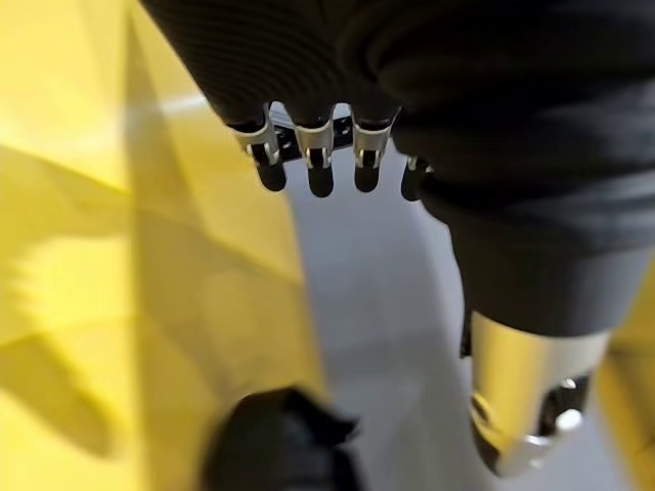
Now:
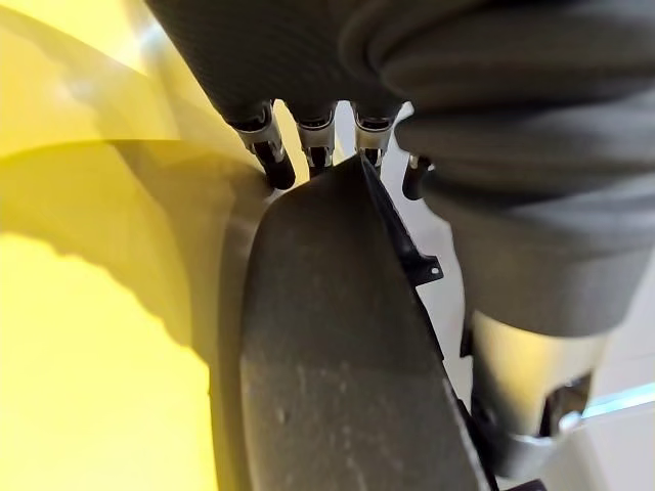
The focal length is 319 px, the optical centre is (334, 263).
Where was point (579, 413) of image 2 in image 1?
on the gripper
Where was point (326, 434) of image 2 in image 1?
out of view
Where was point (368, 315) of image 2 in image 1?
out of view
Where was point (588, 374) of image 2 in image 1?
on the gripper
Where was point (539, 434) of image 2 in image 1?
on the gripper
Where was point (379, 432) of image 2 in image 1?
out of view
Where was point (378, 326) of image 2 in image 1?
out of view
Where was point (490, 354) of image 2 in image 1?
on the gripper
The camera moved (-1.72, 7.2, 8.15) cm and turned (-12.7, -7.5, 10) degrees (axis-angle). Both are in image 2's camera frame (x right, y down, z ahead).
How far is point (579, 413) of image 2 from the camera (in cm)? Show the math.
Same point in image 1: it moves with the camera, so can't triangulate
Depth: about 7.1 cm
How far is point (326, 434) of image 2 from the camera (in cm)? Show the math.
Same point in image 1: out of view, so can't triangulate
Depth: about 7.3 cm
